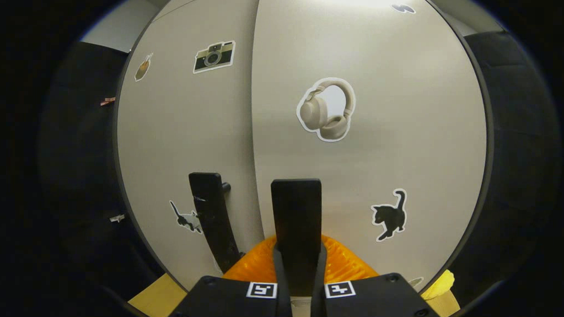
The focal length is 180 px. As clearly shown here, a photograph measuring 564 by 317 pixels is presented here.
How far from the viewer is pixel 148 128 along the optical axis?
0.18 meters

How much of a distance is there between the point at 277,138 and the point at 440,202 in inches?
6.69

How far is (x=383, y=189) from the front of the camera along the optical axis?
0.12 meters

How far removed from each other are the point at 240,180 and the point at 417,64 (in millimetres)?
209

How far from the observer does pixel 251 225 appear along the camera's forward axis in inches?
6.43

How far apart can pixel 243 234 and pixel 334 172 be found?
0.390 ft

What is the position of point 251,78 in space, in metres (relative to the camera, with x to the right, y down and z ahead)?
(-0.030, -0.085, 0.148)

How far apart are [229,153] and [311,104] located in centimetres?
8.8

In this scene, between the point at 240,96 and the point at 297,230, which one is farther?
the point at 240,96

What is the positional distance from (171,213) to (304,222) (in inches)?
7.28

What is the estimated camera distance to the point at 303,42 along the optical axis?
12.2 centimetres

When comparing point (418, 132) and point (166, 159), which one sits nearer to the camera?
point (418, 132)

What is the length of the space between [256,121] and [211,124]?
0.174 ft

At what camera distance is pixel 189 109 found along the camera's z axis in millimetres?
165

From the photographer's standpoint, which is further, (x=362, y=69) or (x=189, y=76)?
(x=189, y=76)

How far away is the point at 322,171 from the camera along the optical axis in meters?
0.13

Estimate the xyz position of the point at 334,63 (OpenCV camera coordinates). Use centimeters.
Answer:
(4.1, -8.8, 12.0)

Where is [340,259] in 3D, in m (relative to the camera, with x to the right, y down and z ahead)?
(0.035, 0.072, 0.089)

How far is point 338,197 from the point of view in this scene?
5.23 inches

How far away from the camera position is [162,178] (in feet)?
0.61

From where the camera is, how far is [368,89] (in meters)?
0.12
